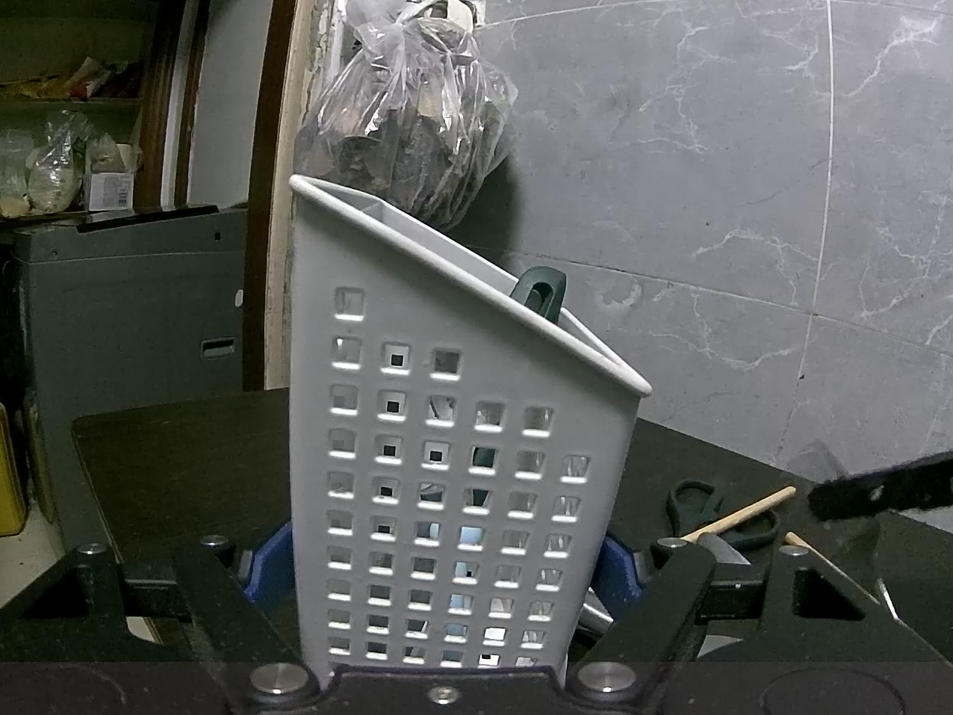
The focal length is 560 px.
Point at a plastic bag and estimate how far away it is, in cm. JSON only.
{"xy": [54, 182], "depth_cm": 135.9}
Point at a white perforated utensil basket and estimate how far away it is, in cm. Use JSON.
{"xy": [460, 432], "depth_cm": 10.5}
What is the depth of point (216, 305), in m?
1.048
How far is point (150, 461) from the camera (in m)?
0.330
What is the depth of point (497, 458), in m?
0.104
